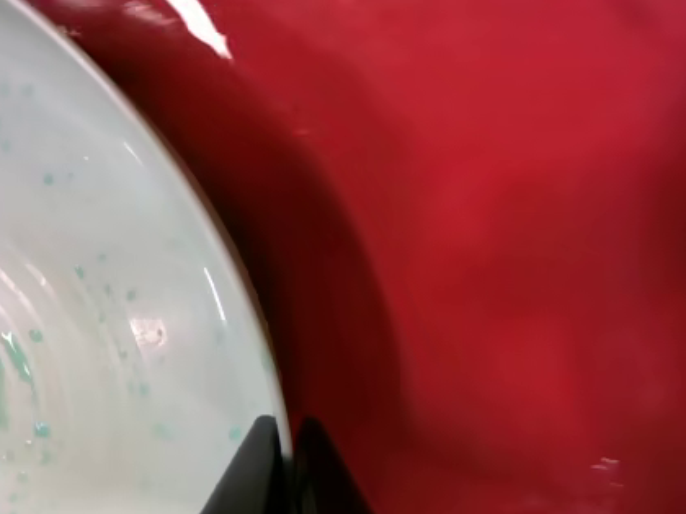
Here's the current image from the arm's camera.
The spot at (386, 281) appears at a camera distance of 3.7 inches.
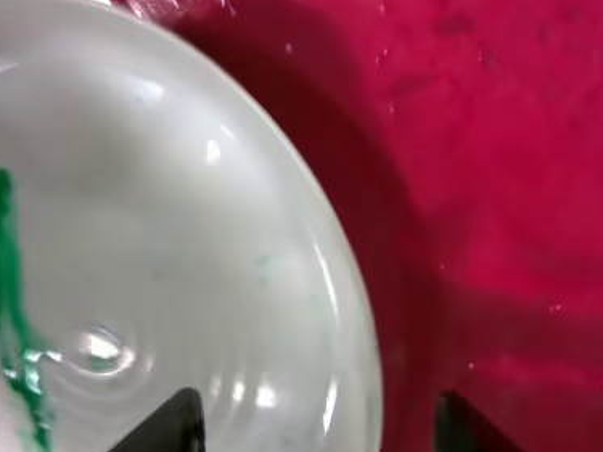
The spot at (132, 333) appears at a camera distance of 6.1 inches.
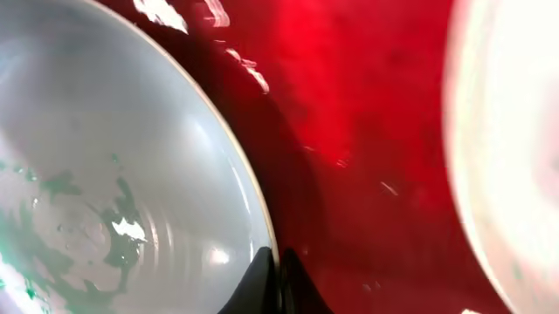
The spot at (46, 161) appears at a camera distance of 4.4 inches.
